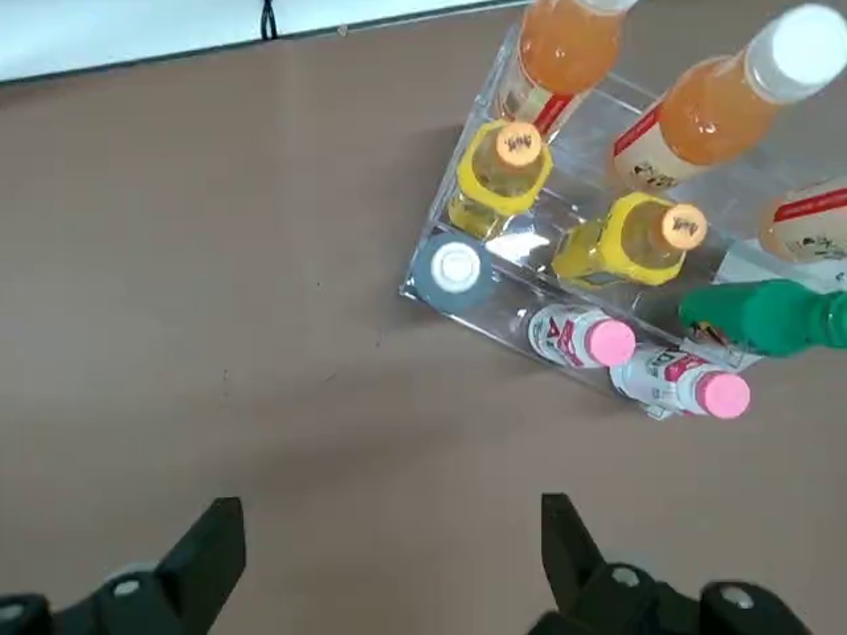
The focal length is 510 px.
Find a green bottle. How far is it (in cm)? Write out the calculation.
Position in the image: (774, 318)
Opposite edges: (762, 282), (762, 355)
Size in pixels = 355 - 282 = 73 px
True size ≈ 6.0 cm
Distance = focal length * true size / size in pixels = 510 * 6.0 / 73 = 41.9 cm
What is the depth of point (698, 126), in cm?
30.6
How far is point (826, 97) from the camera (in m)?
0.623
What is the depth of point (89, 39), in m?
0.619
